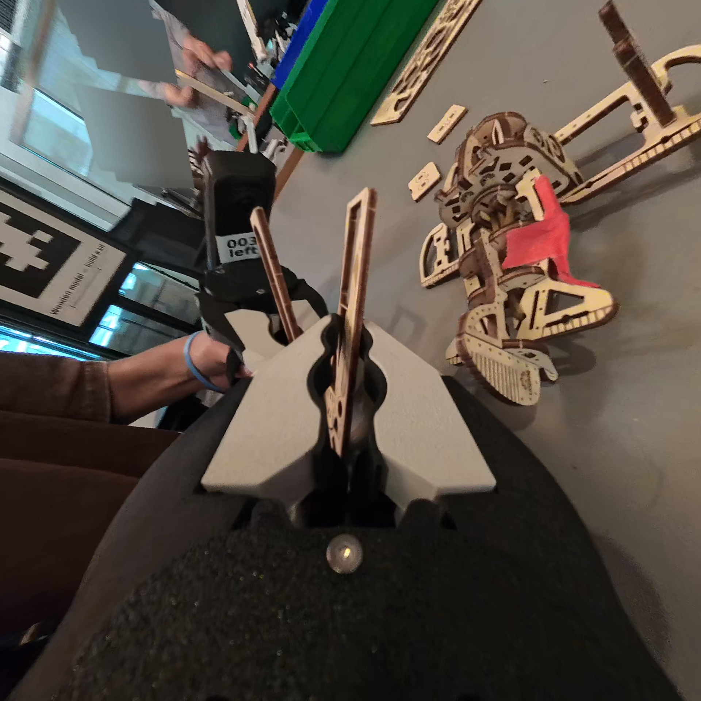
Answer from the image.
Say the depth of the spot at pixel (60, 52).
~3335 millimetres
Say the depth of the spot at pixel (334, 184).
~419 millimetres
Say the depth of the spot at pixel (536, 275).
~99 millimetres
